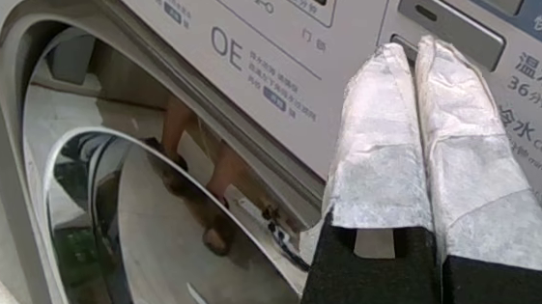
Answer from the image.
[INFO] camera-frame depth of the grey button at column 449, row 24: 13.8 centimetres
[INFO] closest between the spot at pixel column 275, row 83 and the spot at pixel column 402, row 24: the spot at pixel column 402, row 24
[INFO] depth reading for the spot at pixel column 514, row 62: 13.7 centimetres
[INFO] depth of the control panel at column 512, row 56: 13.6 centimetres
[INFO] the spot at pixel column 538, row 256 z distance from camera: 8.1 centimetres
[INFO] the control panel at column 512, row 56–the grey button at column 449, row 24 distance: 1.6 centimetres
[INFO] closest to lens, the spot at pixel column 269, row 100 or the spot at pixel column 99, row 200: the spot at pixel column 269, row 100
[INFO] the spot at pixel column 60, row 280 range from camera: 68.5 centimetres
